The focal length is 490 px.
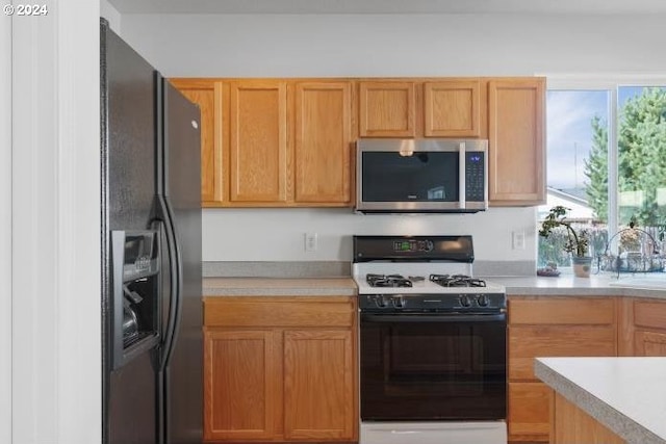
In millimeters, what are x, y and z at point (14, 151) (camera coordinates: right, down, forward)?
(-456, -101, 696)

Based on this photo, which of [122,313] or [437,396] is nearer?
[122,313]

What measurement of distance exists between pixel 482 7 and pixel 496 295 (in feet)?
6.04

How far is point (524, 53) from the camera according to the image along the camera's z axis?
3207 millimetres

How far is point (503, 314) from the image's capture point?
2.53 metres

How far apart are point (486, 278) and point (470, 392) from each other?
0.82 metres

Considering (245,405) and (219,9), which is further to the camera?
(219,9)

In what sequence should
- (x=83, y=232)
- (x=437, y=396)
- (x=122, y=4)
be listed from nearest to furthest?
(x=83, y=232) → (x=437, y=396) → (x=122, y=4)

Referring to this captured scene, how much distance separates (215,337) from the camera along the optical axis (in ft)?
8.45

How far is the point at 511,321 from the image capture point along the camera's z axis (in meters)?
2.55

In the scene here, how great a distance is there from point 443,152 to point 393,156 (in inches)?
11.4

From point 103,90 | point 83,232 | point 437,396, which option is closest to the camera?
point 83,232

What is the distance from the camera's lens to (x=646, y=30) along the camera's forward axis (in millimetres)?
3217

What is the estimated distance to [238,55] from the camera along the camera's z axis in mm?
3178

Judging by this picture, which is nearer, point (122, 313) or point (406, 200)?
point (122, 313)

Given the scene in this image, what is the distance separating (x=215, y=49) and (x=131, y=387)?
249 centimetres

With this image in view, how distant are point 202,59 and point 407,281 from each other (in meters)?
1.94

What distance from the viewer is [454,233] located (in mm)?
3193

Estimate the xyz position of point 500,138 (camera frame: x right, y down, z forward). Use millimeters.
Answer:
(993, -495, 2893)

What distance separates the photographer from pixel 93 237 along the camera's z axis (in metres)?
0.80

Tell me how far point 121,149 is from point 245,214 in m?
1.98

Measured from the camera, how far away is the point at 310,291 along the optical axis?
2.57 meters

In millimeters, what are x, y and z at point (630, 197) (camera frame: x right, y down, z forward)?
(2003, -168, 3279)
